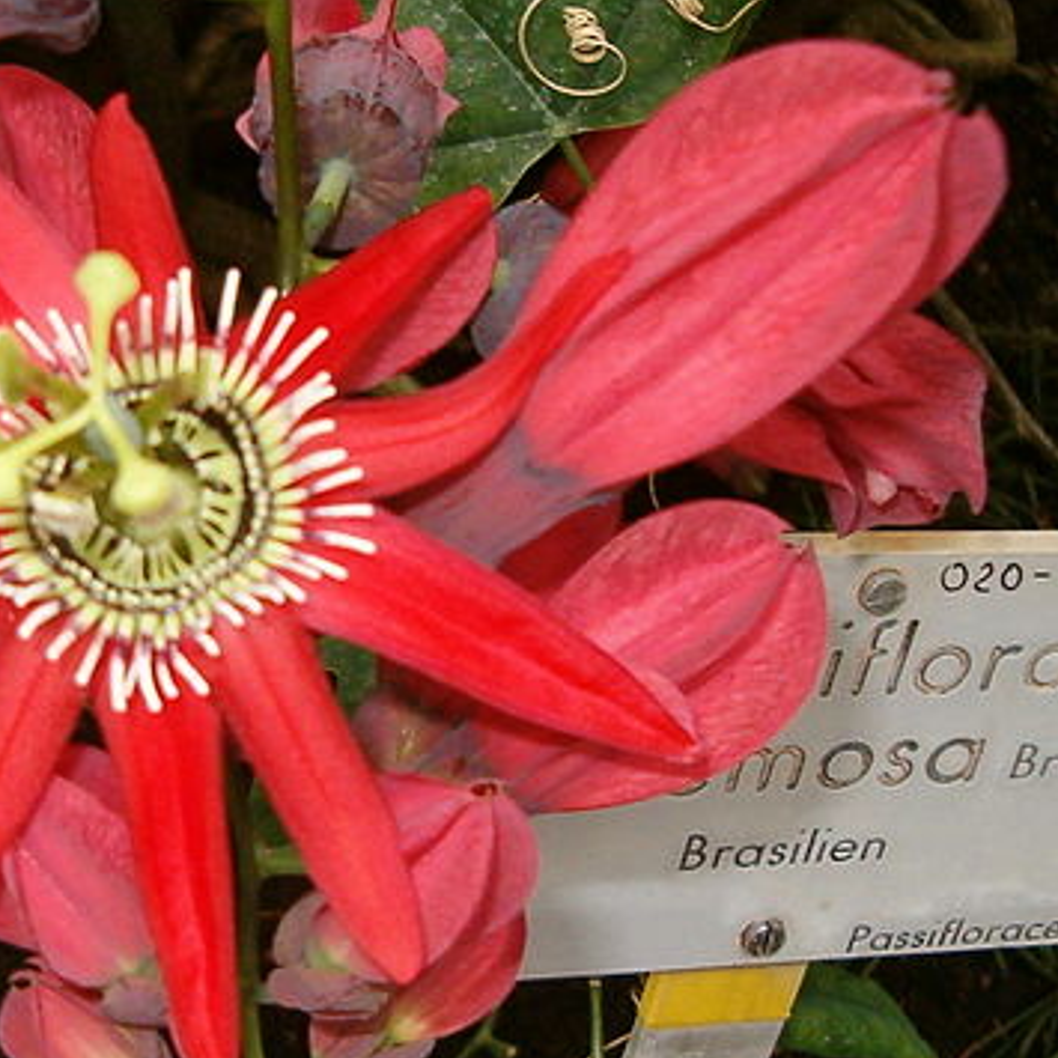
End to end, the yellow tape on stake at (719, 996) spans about 2.1 cm.
